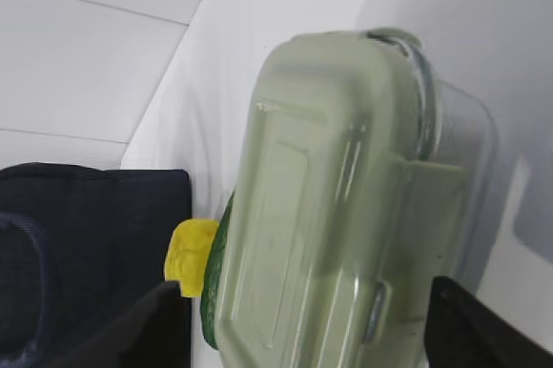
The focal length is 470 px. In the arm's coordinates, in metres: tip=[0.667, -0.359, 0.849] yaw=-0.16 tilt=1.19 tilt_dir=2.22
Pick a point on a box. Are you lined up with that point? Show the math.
Box: pixel (334, 239)
Going straight down, the gripper lands at: (353, 310)
Error right in the picture ~ 0.000 m
Error up in the picture ~ 0.019 m
Picture right, in the arm's axes = (cos(yaw), sin(yaw)) = (cos(-0.16), sin(-0.16)) = (0.987, -0.159)
Picture up, in the arm's axes = (-sin(yaw), cos(yaw)) = (0.159, 0.987)
Move = error right * picture right + error up * picture up = 0.000 * (0.987, -0.159) + 0.019 * (0.159, 0.987) = (0.003, 0.019) m
New position = tip + move = (0.667, -0.359) + (0.003, 0.019) = (0.670, -0.340) m
Length of the move = sqrt(0.003**2 + 0.019**2) = 0.019 m
Lined up (within 0.02 m)? 0.019 < 0.02, so yes
